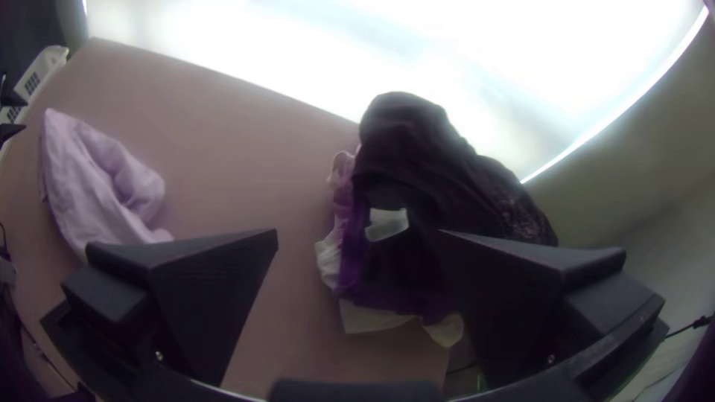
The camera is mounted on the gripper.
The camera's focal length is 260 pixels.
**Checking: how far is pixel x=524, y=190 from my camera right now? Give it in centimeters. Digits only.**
34.1

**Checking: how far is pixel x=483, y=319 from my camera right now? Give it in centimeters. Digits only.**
6.5

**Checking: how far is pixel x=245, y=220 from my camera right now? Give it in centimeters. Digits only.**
36.2

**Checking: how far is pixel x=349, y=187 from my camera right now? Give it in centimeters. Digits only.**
33.9

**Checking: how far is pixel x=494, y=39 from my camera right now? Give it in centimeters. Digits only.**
41.6

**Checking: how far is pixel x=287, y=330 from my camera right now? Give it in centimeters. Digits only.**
30.6

